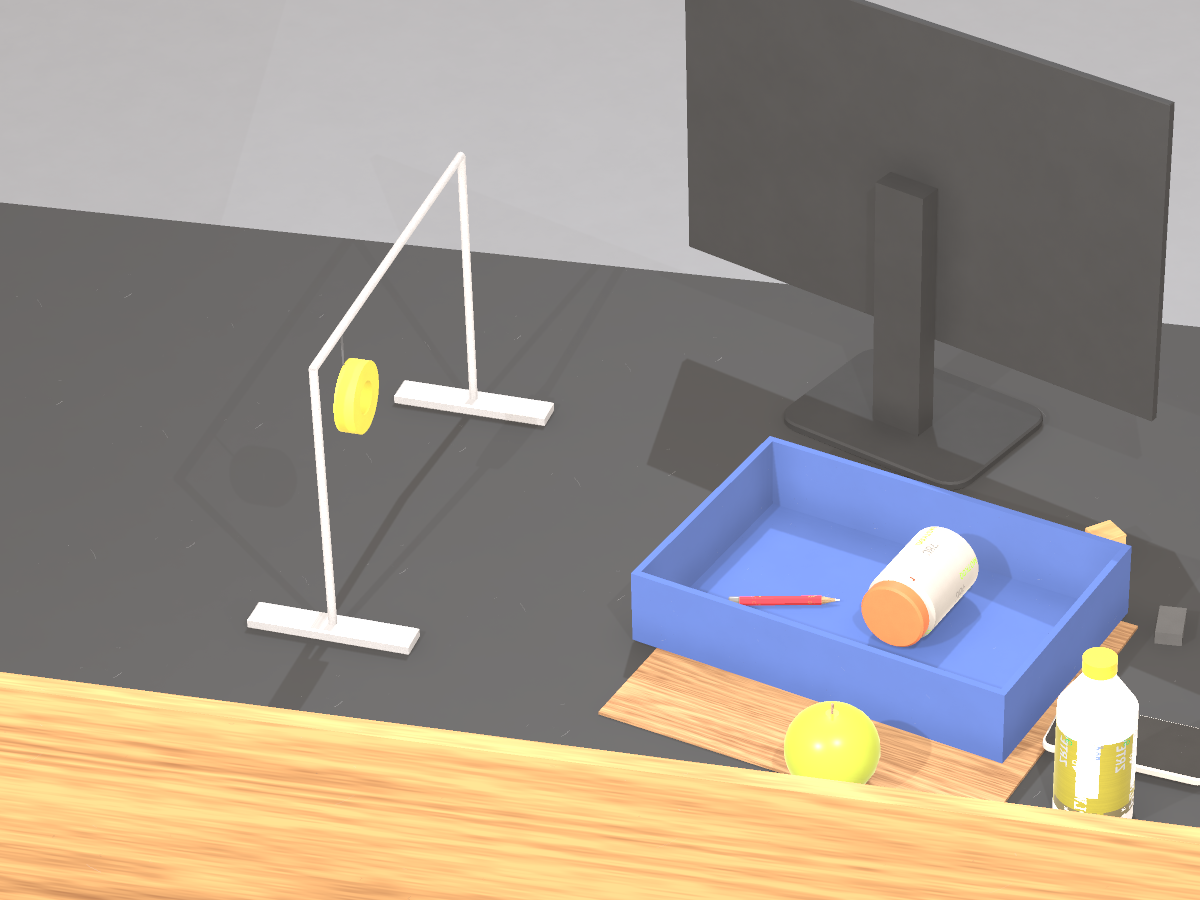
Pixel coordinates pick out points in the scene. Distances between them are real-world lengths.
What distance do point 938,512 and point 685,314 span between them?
1.676ft

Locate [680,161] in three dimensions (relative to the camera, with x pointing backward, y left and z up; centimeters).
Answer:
(-633.3, -12.5, 44.7)

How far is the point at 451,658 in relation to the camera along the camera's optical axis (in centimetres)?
376.4

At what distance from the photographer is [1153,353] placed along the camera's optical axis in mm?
3824

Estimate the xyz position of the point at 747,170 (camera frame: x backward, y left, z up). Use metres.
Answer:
(-4.053, -0.146, 0.277)

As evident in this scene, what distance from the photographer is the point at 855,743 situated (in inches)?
139.04

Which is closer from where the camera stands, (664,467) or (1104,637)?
(1104,637)

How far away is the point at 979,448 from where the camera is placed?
401.2 centimetres

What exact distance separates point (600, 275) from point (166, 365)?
1.553ft

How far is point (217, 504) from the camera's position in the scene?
3.984 m

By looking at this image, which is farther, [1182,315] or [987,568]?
[1182,315]

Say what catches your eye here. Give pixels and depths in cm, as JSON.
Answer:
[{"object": "block", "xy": [1170, 625], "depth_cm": 375.5}]

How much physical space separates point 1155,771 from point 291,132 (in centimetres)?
312.1

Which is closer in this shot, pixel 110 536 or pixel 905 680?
pixel 905 680

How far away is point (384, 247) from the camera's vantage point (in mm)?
4384

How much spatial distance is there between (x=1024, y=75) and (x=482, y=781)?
0.931 metres

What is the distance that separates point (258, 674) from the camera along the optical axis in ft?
12.307

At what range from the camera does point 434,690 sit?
372.4 centimetres
